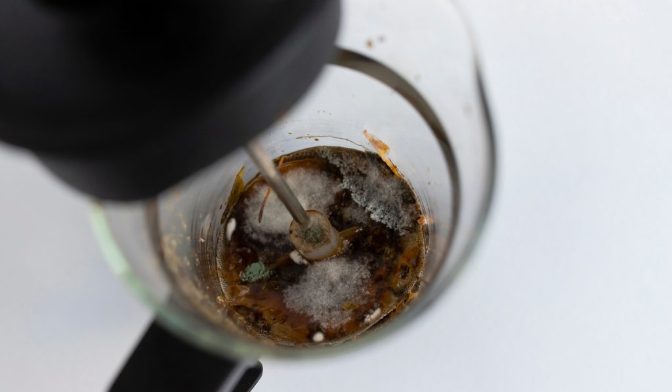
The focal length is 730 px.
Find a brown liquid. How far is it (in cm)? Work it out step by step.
Pixel: (329, 282)
Edge pixels: (228, 308), (411, 193)
Size in pixels = √((411 - 228)² + (308 - 193)²) = 216 px
Actual size ≈ 8.8 cm
Distance = focal length · actual size / size in pixels = 730 · 8.8 / 216 = 29.7 cm
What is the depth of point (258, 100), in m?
0.179
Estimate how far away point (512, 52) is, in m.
0.380
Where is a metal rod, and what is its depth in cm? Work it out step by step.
Pixel: (277, 182)
Edge pixels: (249, 142), (306, 225)
Size in pixels = √((306 - 249)² + (225 - 142)²) = 101 px
Actual size ≈ 3.4 cm
Distance = focal length · actual size / size in pixels = 730 · 3.4 / 101 = 24.6 cm
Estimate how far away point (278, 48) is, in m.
0.175
